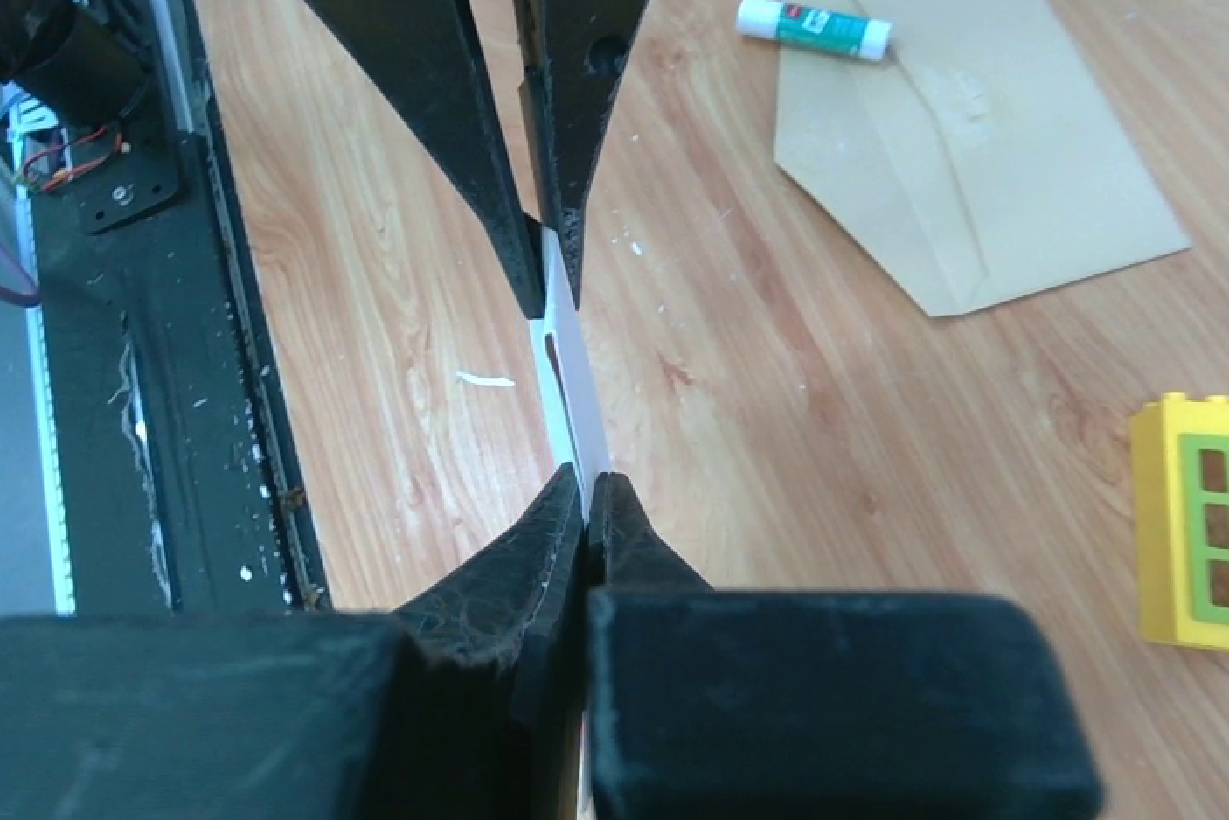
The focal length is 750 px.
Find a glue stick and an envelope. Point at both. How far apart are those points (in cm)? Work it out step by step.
Glue stick: at (829, 32), depth: about 40.3 cm
Envelope: at (957, 147), depth: about 38.6 cm
Gap across the image: about 9.2 cm
Depth gap = 40.3 - 38.6 = 1.7 cm
Total distance = sqrt(gap across the image^2 + depth gap^2) = sqrt(9.2^2 + 1.7^2) = 9.4 cm
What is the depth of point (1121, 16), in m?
0.395
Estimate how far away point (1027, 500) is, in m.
0.333
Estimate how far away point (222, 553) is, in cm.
39.3
